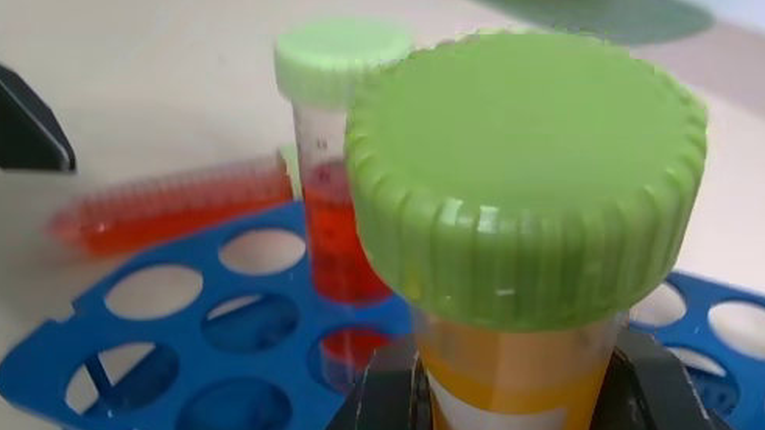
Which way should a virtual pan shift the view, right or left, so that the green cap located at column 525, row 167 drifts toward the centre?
Right.
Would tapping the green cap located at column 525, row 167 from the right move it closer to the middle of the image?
Yes.
